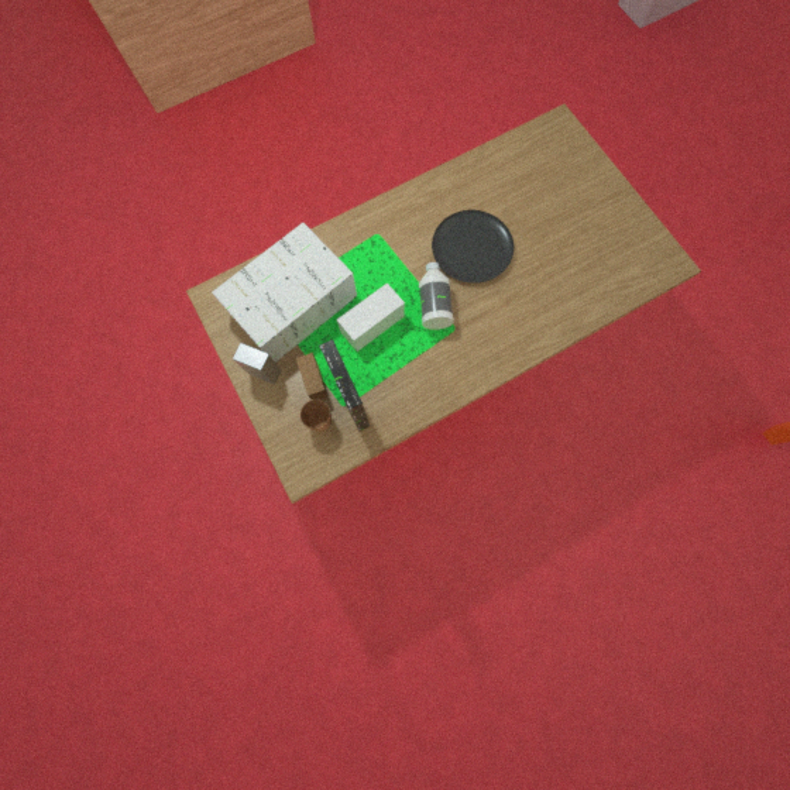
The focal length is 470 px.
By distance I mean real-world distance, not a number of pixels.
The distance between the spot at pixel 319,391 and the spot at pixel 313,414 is 2.5 inches.
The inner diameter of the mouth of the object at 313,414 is 2.4 inches.
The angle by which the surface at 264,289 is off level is 0 degrees.
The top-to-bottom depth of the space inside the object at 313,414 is 2.4 inches.
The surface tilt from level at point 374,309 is 0 degrees.
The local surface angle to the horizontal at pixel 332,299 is 89 degrees.
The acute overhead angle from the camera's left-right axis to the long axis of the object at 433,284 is 86 degrees.
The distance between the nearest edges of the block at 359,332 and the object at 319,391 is 3.3 inches.
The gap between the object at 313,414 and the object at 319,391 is 0.6 inches.
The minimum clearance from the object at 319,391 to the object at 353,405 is 1.0 inches.
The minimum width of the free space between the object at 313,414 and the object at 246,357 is 4.0 inches.
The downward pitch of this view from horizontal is 76 degrees.
